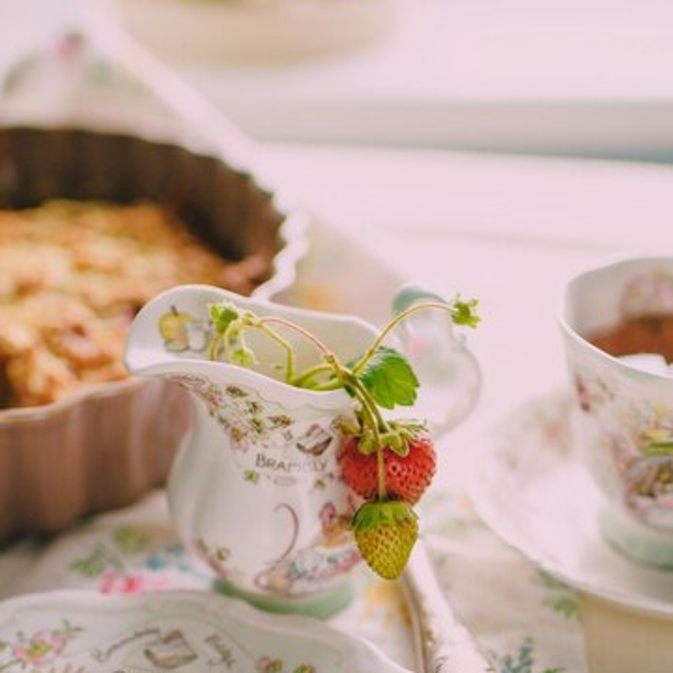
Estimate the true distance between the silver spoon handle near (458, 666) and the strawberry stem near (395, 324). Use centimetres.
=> It's about 9.7 centimetres.
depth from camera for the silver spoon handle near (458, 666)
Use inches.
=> It's 21.0 inches away.
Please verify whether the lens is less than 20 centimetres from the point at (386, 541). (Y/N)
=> N
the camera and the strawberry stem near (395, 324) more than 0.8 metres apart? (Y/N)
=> N
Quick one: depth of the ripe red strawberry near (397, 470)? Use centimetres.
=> About 52.4 centimetres from the camera.
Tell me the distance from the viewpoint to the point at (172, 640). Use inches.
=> The point at (172, 640) sits about 21.3 inches away.
